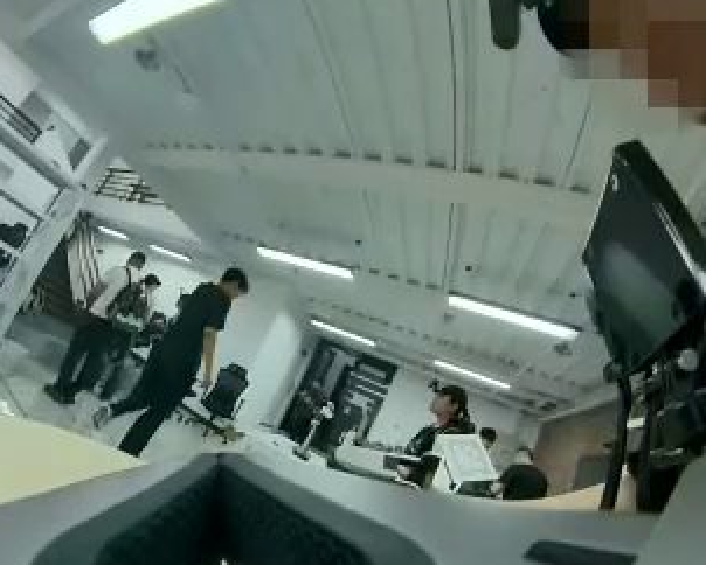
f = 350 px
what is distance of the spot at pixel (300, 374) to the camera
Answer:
5428 mm
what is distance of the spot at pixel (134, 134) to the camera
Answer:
3248 mm
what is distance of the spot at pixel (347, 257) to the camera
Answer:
4499 mm
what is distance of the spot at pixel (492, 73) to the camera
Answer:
1813 mm
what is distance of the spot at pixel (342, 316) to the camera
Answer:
5579 mm
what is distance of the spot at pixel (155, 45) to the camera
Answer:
1832 mm
